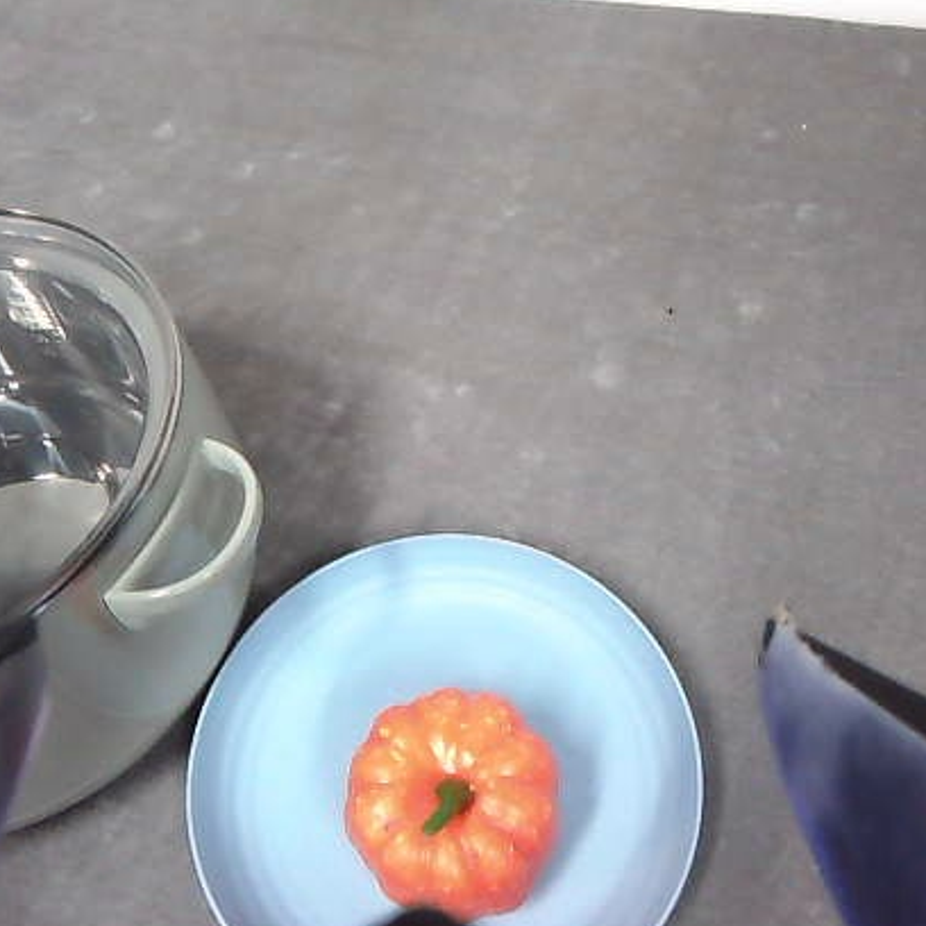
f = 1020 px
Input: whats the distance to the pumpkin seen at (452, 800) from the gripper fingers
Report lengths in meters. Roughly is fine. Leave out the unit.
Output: 0.24
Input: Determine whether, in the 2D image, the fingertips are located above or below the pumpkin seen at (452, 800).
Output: above
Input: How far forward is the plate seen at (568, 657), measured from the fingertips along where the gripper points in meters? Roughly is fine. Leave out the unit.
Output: 0.26
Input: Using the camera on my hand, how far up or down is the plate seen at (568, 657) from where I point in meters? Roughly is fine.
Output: 0.17 down
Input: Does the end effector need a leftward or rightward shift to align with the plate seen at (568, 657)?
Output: right
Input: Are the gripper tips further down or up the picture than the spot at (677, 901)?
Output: up
